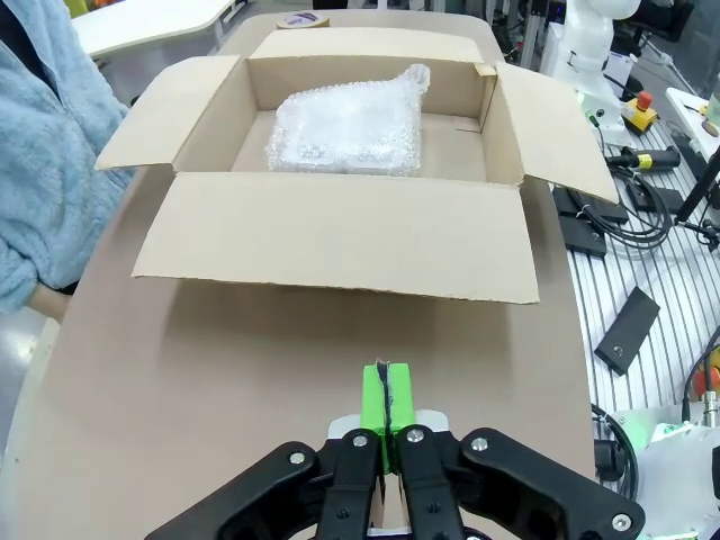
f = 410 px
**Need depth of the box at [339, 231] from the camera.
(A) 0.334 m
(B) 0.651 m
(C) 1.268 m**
A

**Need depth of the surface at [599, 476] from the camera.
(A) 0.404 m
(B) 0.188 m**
A

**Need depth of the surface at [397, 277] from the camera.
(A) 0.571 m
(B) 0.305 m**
B

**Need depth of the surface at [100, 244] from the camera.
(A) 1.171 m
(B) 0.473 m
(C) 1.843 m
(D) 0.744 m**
B

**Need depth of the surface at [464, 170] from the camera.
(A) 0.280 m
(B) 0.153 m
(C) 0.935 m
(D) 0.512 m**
D

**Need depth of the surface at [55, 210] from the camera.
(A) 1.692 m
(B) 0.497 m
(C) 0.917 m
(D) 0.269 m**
B

